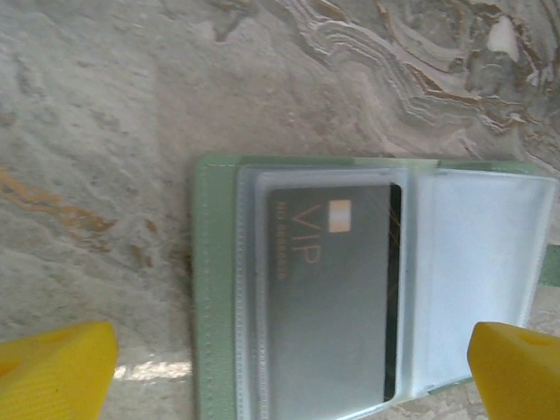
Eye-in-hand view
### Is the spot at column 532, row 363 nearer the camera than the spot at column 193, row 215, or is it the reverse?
spot at column 532, row 363

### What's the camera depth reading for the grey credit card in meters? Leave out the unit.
0.126

